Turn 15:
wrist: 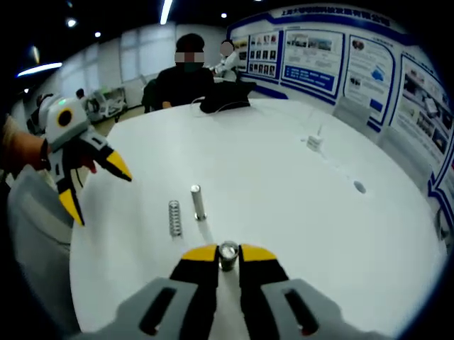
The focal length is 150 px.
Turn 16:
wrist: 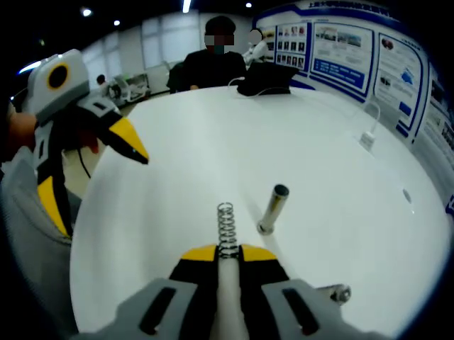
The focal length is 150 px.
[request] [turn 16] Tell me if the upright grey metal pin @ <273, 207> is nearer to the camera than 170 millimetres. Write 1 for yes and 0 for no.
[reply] 1
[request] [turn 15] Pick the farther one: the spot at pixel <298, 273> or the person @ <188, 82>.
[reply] The person @ <188, 82>.
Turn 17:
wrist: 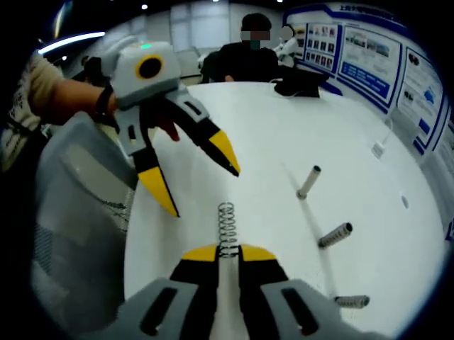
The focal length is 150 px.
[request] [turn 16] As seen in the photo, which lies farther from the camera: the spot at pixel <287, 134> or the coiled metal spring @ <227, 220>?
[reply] The spot at pixel <287, 134>.
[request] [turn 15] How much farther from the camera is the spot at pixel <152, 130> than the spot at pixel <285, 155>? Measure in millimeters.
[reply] 87 millimetres.
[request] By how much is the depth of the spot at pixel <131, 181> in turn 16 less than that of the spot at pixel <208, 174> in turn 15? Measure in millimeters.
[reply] 91 millimetres.
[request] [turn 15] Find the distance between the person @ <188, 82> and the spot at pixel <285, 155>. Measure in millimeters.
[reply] 934 millimetres.
